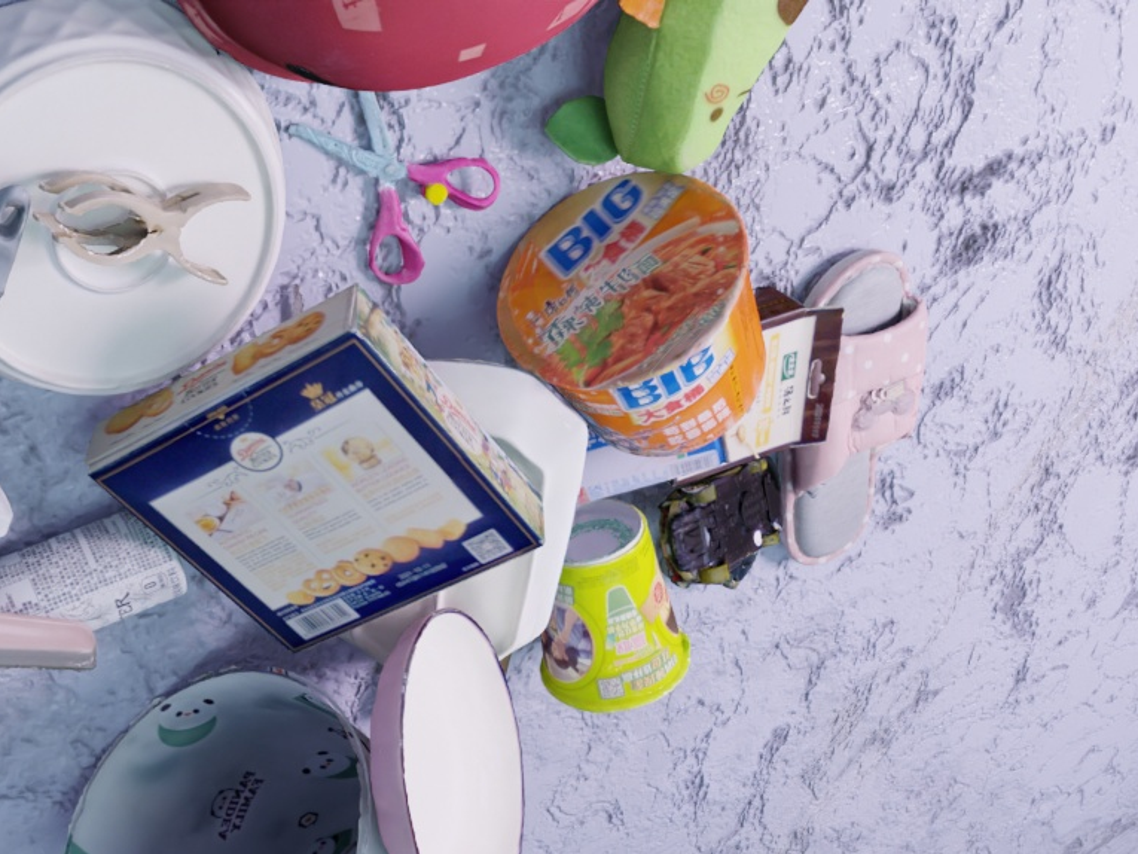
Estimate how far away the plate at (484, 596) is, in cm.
83.8
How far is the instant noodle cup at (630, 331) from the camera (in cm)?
81.9
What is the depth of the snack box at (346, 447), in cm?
74.7
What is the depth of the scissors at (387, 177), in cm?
75.6
